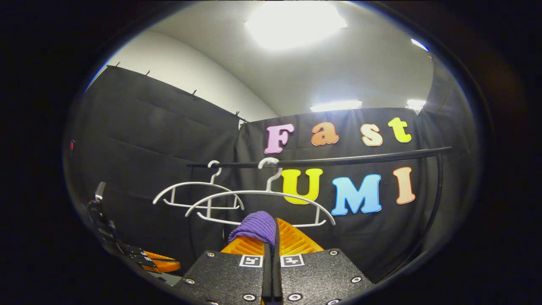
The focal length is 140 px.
<question>Depth of the point at (352, 223) from the viewer, in centimeters?</question>
<answer>65.8</answer>
<question>How much depth separates the point at (181, 214) from the point at (303, 134), in centimeters?</question>
<answer>37.1</answer>
<question>Which is closest to the camera between the point at (355, 156) and the point at (206, 95)?</question>
<answer>point at (355, 156)</answer>
<question>How far is the point at (352, 223) located from the point at (364, 74), in centimeters?</question>
<answer>219.9</answer>
<question>what depth is the point at (295, 103) at
Measure in centimeters.</question>
<answer>254.1</answer>
<question>Compute the depth of the point at (364, 74) in camera coordinates. Measure in centimeters.</question>
<answer>134.1</answer>
<question>Give the 3D distance separating the point at (181, 214) and the point at (303, 134). Measure in centimeters.</question>
<answer>119.1</answer>
